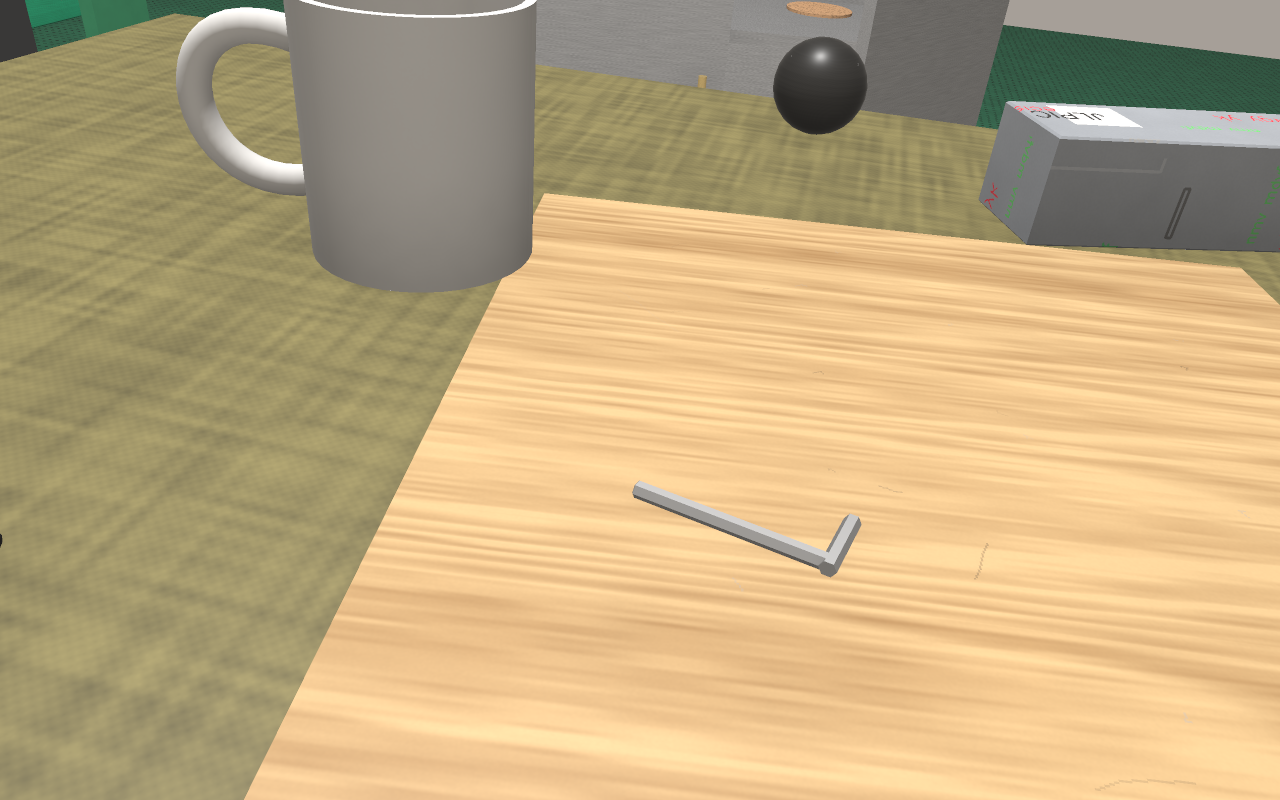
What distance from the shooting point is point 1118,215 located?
348 mm

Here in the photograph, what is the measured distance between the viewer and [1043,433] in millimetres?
244

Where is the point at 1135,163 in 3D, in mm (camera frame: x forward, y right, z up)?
(337, 174, 83)

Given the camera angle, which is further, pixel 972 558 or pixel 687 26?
pixel 687 26

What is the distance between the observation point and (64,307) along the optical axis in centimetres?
26.2

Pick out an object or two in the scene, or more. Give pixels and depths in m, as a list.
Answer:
- hex key (756,532): 0.198 m
- mug (392,132): 0.257 m

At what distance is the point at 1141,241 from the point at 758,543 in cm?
24.2

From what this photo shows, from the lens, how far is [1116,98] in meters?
3.262

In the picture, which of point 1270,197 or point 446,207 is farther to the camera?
point 1270,197

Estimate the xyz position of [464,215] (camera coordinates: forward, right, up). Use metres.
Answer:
(0.275, -0.050, 0.053)

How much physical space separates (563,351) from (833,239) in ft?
0.423

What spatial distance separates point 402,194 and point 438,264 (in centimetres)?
2.3

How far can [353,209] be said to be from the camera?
27.1 cm

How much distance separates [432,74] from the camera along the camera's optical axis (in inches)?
9.85

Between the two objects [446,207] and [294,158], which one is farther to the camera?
[294,158]

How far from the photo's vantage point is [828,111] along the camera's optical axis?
1.402 feet

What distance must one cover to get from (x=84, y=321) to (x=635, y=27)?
1.080 meters

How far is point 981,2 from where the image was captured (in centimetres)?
112.9
